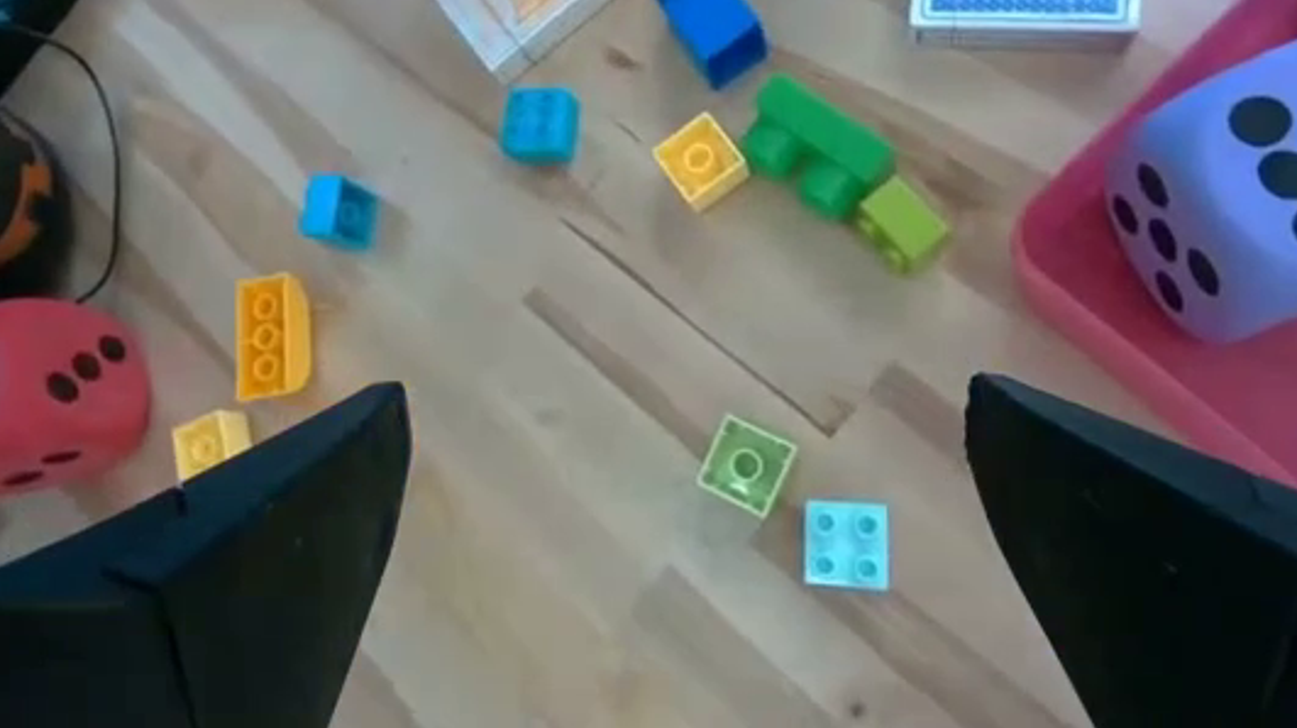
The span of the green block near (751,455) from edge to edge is 3.2 cm.
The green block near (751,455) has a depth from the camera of 33.2 cm.
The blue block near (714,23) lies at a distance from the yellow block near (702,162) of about 6.4 cm.
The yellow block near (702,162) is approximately 3.2 cm in width.
